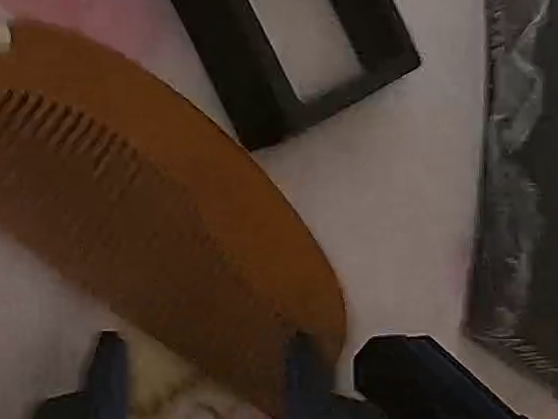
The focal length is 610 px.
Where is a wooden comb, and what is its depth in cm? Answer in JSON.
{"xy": [97, 165], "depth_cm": 12.4}
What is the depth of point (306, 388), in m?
0.101
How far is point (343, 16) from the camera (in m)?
0.194
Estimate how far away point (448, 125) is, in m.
0.235
